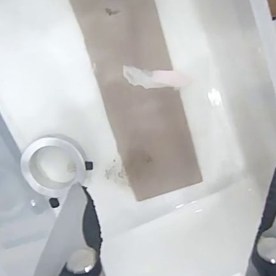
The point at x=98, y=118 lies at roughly 25.6 cm from the camera.
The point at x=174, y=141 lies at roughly 26.1 cm from the camera.
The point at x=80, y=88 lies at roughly 25.1 cm from the camera.
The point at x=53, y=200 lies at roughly 26.5 cm from the camera.
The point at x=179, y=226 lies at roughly 27.8 cm from the camera.
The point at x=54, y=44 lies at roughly 24.4 cm from the camera.
